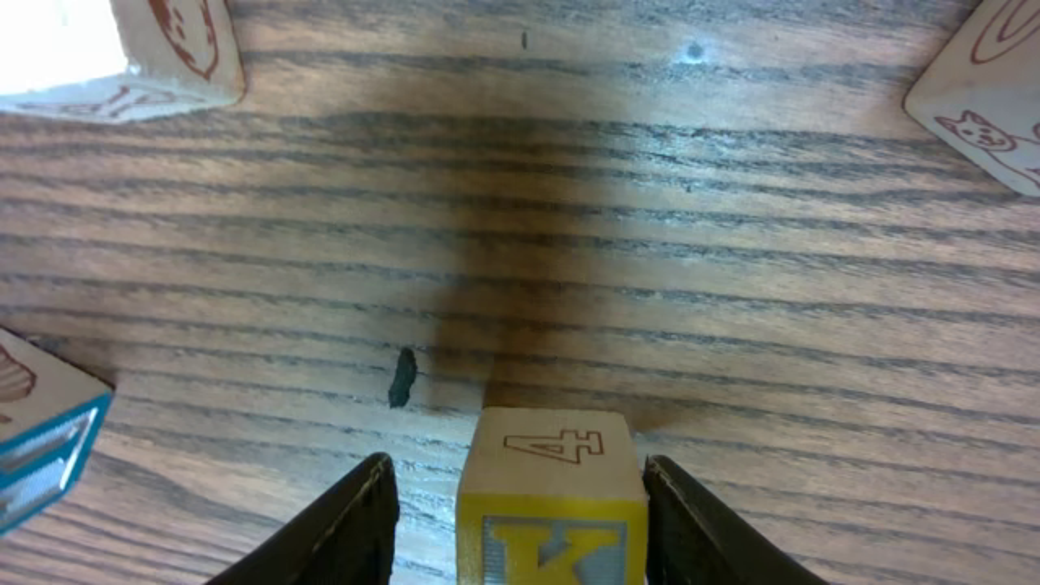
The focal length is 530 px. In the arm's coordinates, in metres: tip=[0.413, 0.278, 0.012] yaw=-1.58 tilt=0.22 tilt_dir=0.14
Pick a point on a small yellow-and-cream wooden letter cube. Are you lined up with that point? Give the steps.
Small yellow-and-cream wooden letter cube: at (550, 509)
Going straight down, the gripper lands at: (514, 483)
Gap right in the picture ≈ 0.006 m
Gap up in the picture ≈ 0.004 m
Picture right, in the arm's axes = (cos(yaw), sin(yaw)) = (cos(-1.58), sin(-1.58)) = (-0.009, -1.000)
Picture up, in the arm's axes = (-sin(yaw), cos(yaw)) = (1.000, -0.009)
Move = gap right × picture right + gap up × picture up = 0.006 × (-0.009, -1.000) + 0.004 × (1.000, -0.009) = (0.004, -0.006) m
Target = tip + move = (0.413, 0.278) + (0.004, -0.006) = (0.417, 0.272) m
Distance to move = √(0.004² + (-0.006)²) = 0.007 m
Lined up (within 0.02 m)? 0.007 < 0.02, so yes
